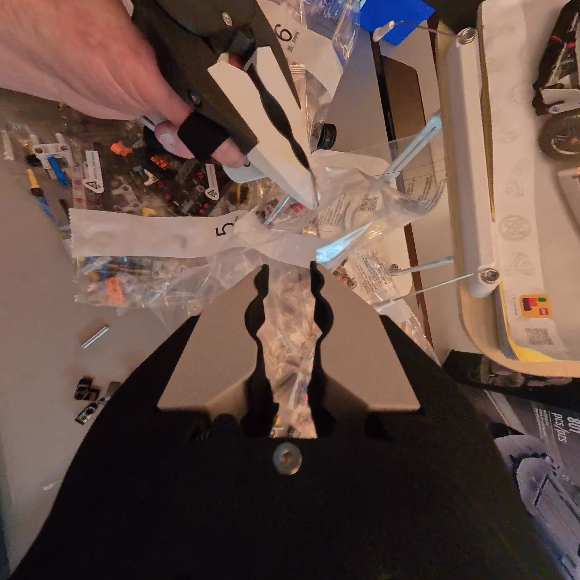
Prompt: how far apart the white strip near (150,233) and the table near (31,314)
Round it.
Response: 0.11 metres

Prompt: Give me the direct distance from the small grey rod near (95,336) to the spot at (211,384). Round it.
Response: 0.21 metres

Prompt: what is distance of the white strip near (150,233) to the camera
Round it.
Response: 0.22 metres

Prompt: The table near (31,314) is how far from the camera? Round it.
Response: 0.20 metres

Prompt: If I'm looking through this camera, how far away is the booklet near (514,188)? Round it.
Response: 0.18 metres

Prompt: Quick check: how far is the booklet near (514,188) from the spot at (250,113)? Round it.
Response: 0.20 metres

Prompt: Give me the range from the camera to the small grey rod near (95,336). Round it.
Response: 0.21 metres

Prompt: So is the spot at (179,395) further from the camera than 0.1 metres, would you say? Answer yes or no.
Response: no

